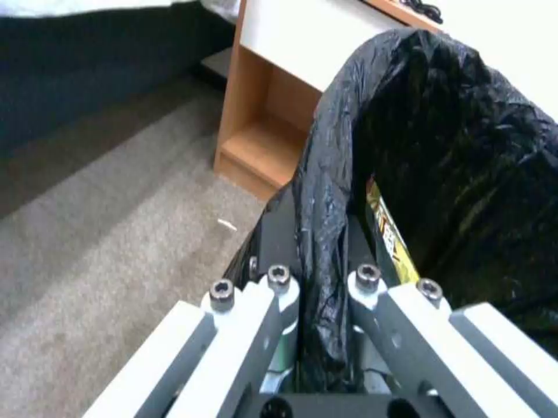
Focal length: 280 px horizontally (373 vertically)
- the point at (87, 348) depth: 43 cm
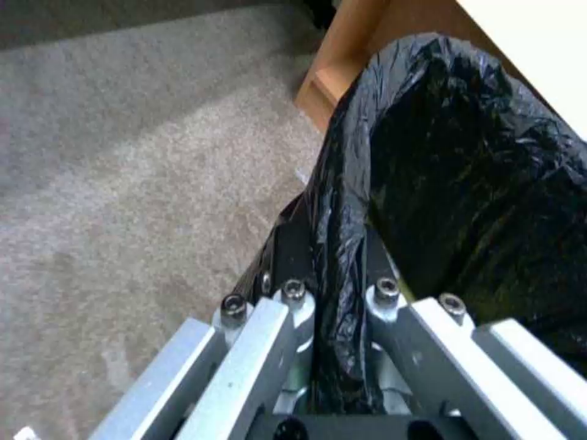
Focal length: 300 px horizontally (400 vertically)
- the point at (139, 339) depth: 30 cm
